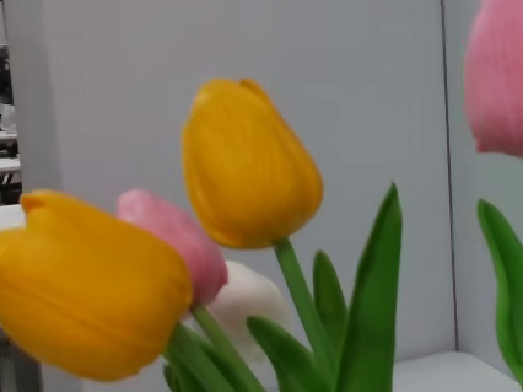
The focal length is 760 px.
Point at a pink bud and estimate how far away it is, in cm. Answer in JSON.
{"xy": [140, 208], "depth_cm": 23.2}
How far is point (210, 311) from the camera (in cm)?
25.6
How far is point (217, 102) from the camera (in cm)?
19.8
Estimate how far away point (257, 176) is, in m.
0.189
